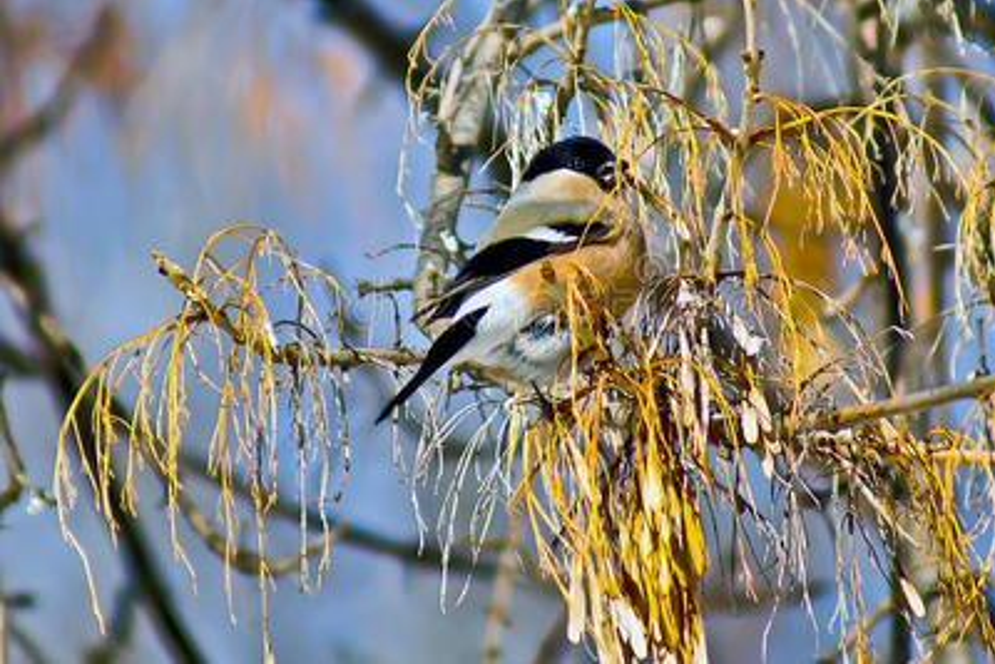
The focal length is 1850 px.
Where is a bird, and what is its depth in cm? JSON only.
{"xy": [538, 269], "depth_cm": 74.8}
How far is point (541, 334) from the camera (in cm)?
75.2
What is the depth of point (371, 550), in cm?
107.8
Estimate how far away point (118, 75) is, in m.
1.007
